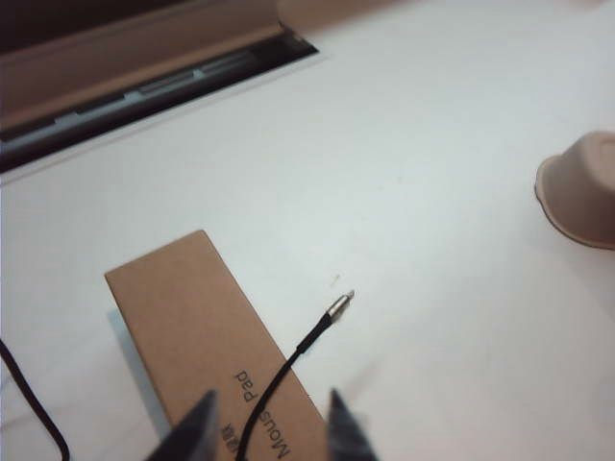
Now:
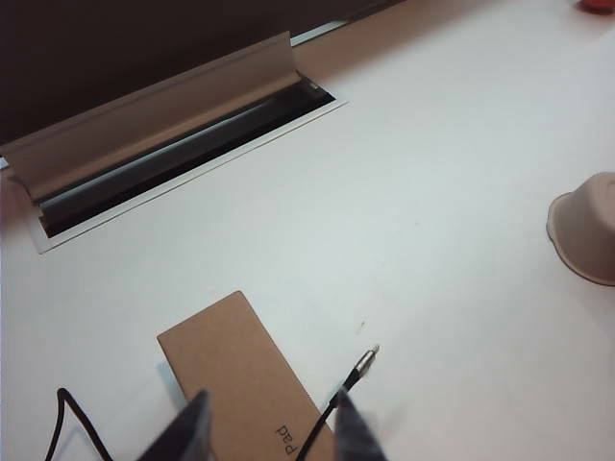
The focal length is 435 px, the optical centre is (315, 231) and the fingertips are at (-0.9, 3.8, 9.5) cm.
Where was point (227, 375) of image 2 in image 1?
[182, 316]
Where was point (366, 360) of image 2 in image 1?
[339, 305]
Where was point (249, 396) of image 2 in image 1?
[206, 339]
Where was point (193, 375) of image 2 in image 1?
[143, 315]
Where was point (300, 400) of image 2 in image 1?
[263, 345]
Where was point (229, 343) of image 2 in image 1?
[187, 283]
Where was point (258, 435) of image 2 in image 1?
[214, 380]
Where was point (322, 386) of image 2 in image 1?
[289, 332]
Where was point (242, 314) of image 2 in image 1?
[204, 253]
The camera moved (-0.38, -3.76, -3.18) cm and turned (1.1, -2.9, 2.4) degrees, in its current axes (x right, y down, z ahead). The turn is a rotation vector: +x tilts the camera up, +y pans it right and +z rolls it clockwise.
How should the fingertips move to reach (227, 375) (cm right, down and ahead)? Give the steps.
In image 1: (182, 316)
Lens distortion: small
Without the rotation = (182, 316) rotated by (-1.1, 2.9, -2.4) degrees = (209, 328)
Disparity in y = 328 - 375 = -47 px
Pixels from centre = 328 - 231 = 97 px
Depth = (focal length · move down - pixels from centre · move ahead) / disparity = (435 · (-3.76) - 97 · (-3.18)) / (-47) = (-1635.6 - (-308.46)) / (-47) = -1327.14 / (-47) = 28.2 cm
Right of the camera = (x - centre x) · depth / focal length = (227 - 315) · 28.2 / 435 = -5.7 cm
Down from the camera = (y - centre y) · depth / focal length = (375 - 231) · 28.2 / 435 = 9.3 cm
From the fingertips = (right, down, depth) - fingertips = (-5.7, 9.3, 28.2) - (-0.9, 3.8, 9.5) = (-4.8, 5.5, 18.7) cm
Between the fingers? no
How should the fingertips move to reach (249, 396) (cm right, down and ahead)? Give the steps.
In image 1: (206, 339)
Lens distortion: small
Without the rotation = (206, 339) rotated by (-1.1, 2.9, -2.4) degrees = (233, 351)
Disparity in y = 351 - 396 = -45 px
Pixels from centre = 351 - 231 = 120 px
Depth = (focal length · move down - pixels from centre · move ahead) / disparity = (435 · (-3.76) - 120 · (-3.18)) / (-45) = (-1635.6 - (-381.6)) / (-45) = -1254 / (-45) = 27.9 cm
Right of the camera = (x - centre x) · depth / focal length = (249 - 315) · 27.9 / 435 = -4.2 cm
Down from the camera = (y - centre y) · depth / focal length = (396 - 231) · 27.9 / 435 = 10.6 cm
From the fingertips = (right, down, depth) - fingertips = (-4.2, 10.6, 27.9) - (-0.9, 3.8, 9.5) = (-3.3, 6.8, 18.4) cm
Between the fingers? no
